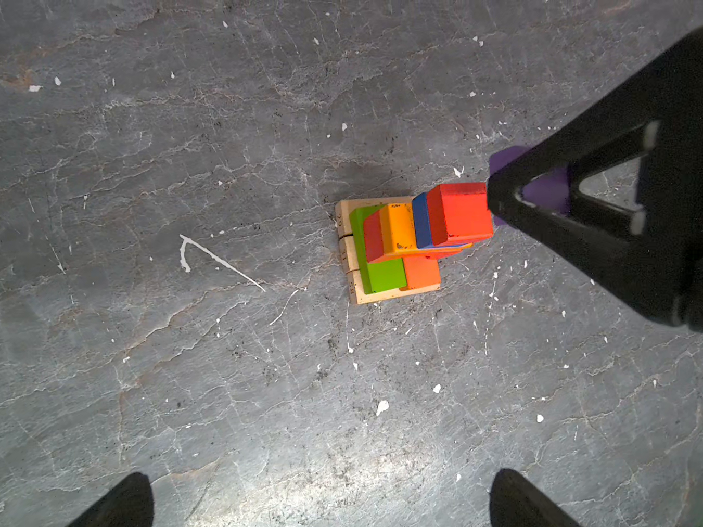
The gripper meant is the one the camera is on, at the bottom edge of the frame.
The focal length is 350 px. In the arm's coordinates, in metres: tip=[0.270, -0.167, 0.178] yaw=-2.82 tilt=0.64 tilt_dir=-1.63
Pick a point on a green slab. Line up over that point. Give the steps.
Green slab: pixel (384, 276)
Where the gripper would land: (257, 400)
Gap right in the picture: about 0.088 m
Gap up in the picture: about 0.083 m
Picture right, in the arm's axes = (cos(yaw), sin(yaw)) = (cos(-2.82), sin(-2.82)) = (-0.949, -0.316)
Picture up, in the arm's axes = (-sin(yaw), cos(yaw)) = (0.316, -0.949)
Move = gap right * picture right + gap up * picture up = 0.088 * (-0.949, -0.316) + 0.083 * (0.316, -0.949) = (-0.057, -0.107) m
Goal = tip + move = (0.270, -0.167) + (-0.057, -0.107) = (0.213, -0.274) m
Length of the move = sqrt((-0.057)^2 + (-0.107)^2) = 0.121 m
Lined up to begin with (within 0.02 m)? 0.121 >= 0.02, so no
